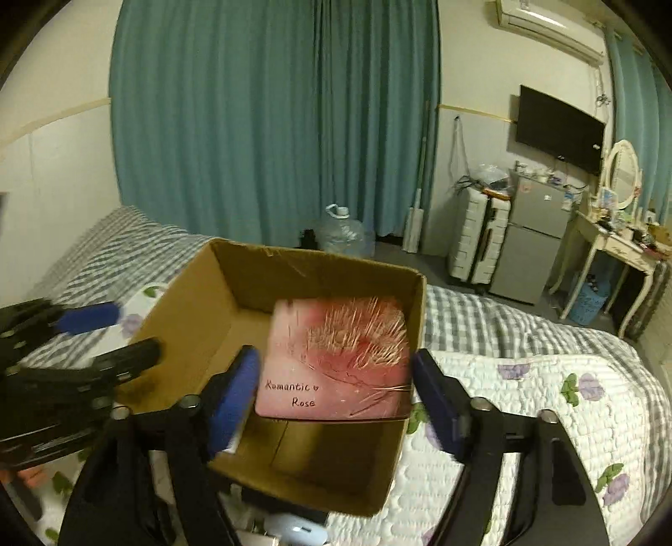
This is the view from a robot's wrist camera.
Point to an open cardboard box, then give the depth in cm. If it isn't there, say 'null'.

(x=189, y=290), 23 centimeters

Give the pixel coordinates of a white floral quilt. If it isn't there, say 'null'.

(x=525, y=403)

Which is at a greater distance from the camera, the surface at (x=225, y=320) or the surface at (x=122, y=239)?

The surface at (x=122, y=239)

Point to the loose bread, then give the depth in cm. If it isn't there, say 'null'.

null

